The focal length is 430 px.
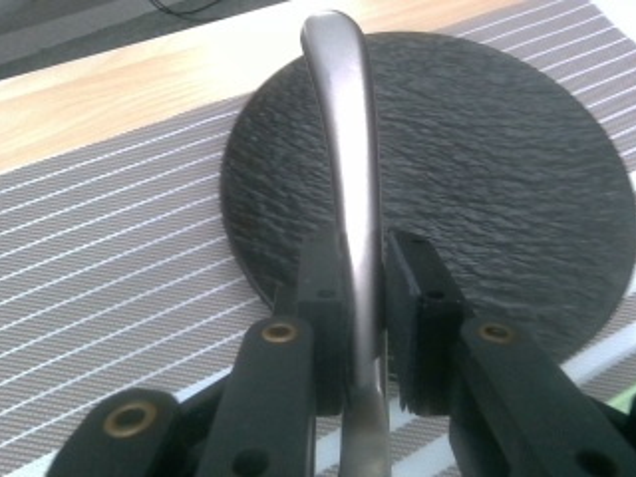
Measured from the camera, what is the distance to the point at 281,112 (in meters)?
0.239

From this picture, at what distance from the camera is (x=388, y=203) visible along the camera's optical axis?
0.741 feet

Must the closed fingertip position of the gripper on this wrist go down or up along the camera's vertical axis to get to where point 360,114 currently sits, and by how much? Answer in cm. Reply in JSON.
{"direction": "up", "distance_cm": 3.6}

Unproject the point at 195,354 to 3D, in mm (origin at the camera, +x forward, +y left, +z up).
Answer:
(198, 56, -53)

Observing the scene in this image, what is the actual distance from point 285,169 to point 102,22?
147.3cm

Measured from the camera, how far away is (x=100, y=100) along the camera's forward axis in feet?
0.967

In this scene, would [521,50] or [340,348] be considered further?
[521,50]

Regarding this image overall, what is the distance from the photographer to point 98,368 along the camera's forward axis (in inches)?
7.65

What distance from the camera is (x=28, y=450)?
179 millimetres

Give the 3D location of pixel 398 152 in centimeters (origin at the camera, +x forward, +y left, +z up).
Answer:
(24.0, -4.5, 4.8)

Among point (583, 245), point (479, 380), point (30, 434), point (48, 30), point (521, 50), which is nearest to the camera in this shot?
point (479, 380)

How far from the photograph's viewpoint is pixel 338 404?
0.080 metres

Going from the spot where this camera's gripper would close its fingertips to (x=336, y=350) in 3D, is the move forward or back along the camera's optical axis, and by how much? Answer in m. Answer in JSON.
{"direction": "back", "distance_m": 0.036}

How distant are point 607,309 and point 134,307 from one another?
0.216m

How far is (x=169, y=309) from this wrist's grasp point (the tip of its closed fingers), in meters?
0.127

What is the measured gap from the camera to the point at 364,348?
9.3cm

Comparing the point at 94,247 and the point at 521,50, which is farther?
the point at 521,50

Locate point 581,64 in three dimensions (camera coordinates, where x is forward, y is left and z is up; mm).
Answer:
(283, -175, 116)

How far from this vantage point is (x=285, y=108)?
0.790 feet

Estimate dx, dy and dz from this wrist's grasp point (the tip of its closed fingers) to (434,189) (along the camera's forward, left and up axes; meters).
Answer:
(0.117, -0.052, 0.034)

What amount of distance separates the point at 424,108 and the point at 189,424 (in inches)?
9.07

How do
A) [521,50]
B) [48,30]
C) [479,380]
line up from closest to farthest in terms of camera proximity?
1. [479,380]
2. [521,50]
3. [48,30]

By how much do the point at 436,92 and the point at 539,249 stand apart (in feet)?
0.358

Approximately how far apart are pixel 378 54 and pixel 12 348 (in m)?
0.247

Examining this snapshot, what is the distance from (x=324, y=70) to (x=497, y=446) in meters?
0.084

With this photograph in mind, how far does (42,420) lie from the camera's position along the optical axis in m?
0.184

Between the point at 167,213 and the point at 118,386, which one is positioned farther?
the point at 167,213
